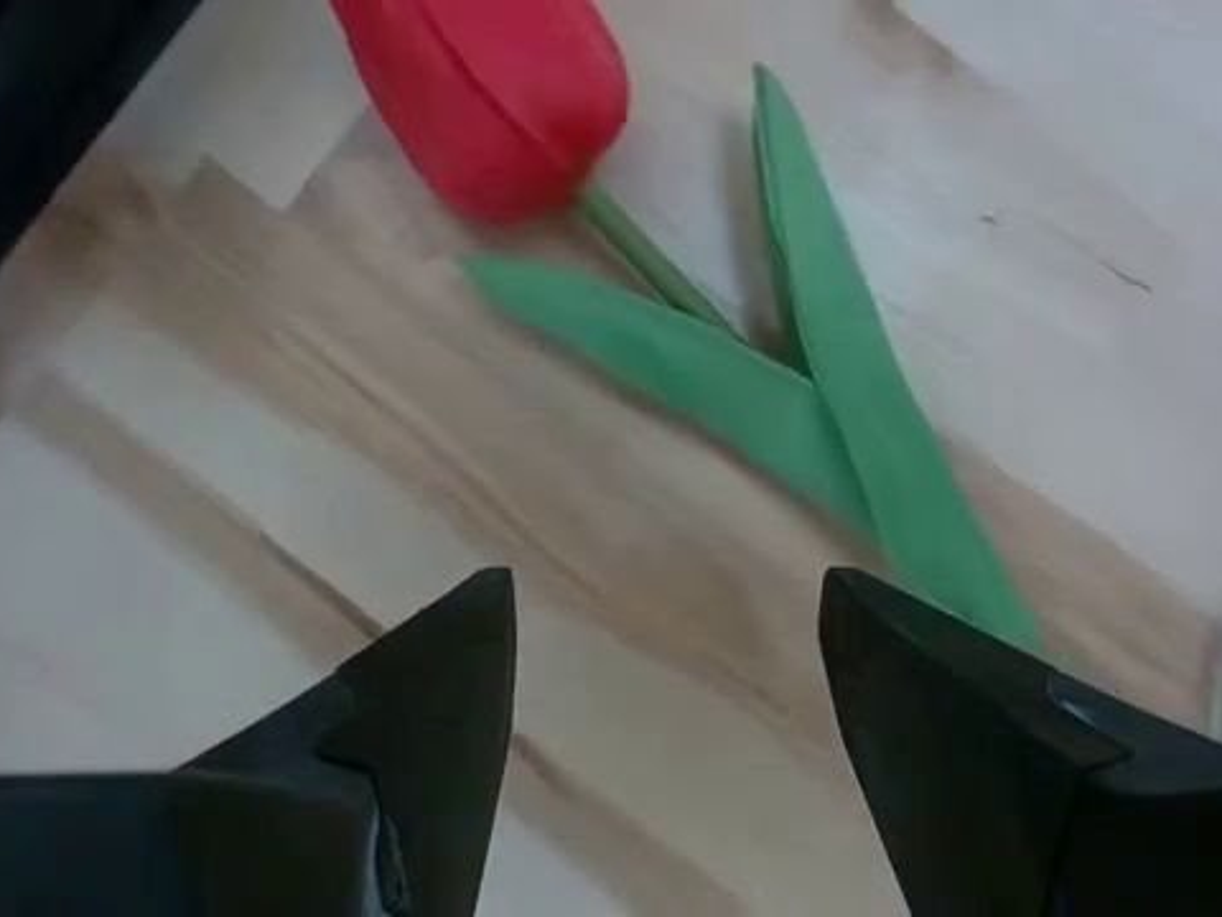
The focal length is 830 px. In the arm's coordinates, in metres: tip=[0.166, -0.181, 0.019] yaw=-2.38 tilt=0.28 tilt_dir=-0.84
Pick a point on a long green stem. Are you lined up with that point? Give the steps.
Long green stem: pixel (599, 207)
Going straight down, the gripper lands at: (652, 565)
Gap right in the image ≈ -0.009 m
Gap up in the image ≈ 0.060 m
Image right, in the arm's axes = (cos(yaw), sin(yaw)) = (cos(-2.38), sin(-2.38)) = (-0.724, -0.690)
Image up, in the arm's axes = (-sin(yaw), cos(yaw)) = (0.690, -0.724)
Move = gap right × image right + gap up × image up = -0.009 × (-0.724, -0.690) + 0.060 × (0.690, -0.724) = (0.048, -0.037) m
Goal = tip + move = (0.166, -0.181) + (0.048, -0.037) = (0.214, -0.218) m
Length of the move = √(0.048² + (-0.037)²) = 0.061 m
Lined up (within 0.02 m)? 0.061 ≥ 0.02, so no
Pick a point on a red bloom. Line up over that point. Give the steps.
Red bloom: pixel (492, 75)
Going straight down, the gripper lands at: (652, 565)
Gap right in the image ≈ -0.024 m
Gap up in the image ≈ 0.072 m
Image right, in the arm's axes = (cos(yaw), sin(yaw)) = (cos(-2.38), sin(-2.38)) = (-0.724, -0.690)
Image up, in the arm's axes = (-sin(yaw), cos(yaw)) = (0.690, -0.724)
Move = gap right × image right + gap up × image up = -0.024 × (-0.724, -0.690) + 0.072 × (0.690, -0.724) = (0.067, -0.036) m
Goal = tip + move = (0.166, -0.181) + (0.067, -0.036) = (0.233, -0.217) m
Length of the move = √(0.067² + (-0.036)²) = 0.076 m
Lined up already (within 0.02 m)? 0.076 ≥ 0.02, so no
